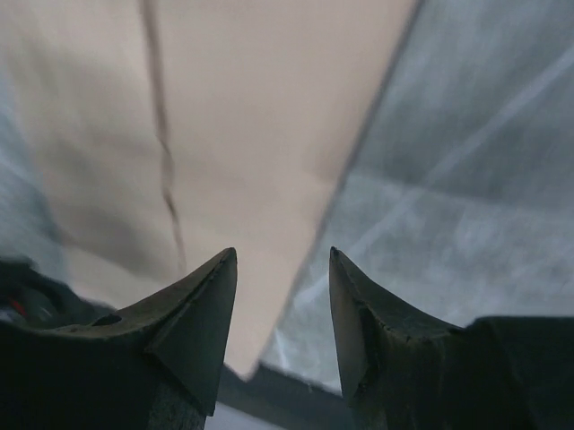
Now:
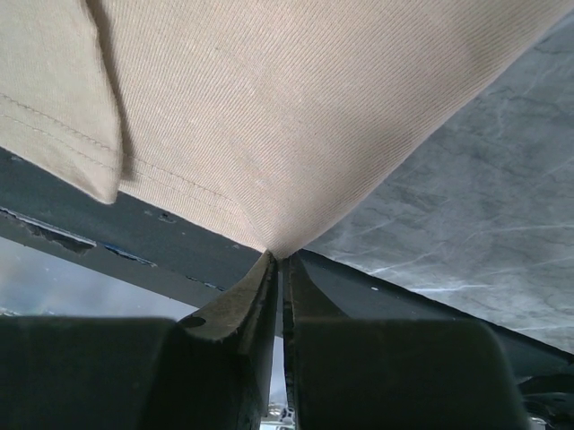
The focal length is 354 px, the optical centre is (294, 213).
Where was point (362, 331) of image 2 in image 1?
on the gripper
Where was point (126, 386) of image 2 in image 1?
on the gripper
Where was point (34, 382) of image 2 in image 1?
on the gripper
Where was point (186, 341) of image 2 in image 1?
on the gripper
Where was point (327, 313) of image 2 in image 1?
on the gripper
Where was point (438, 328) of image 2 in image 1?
on the gripper
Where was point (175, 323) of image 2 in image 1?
on the gripper
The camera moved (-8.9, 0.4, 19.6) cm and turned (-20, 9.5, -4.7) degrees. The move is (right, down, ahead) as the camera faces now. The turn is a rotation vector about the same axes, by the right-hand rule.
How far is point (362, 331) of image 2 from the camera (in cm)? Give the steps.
In image 1: it moves with the camera, so can't triangulate
Depth ~ 3.3 cm
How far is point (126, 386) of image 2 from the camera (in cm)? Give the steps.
In image 1: it moves with the camera, so can't triangulate
Depth ~ 3.0 cm
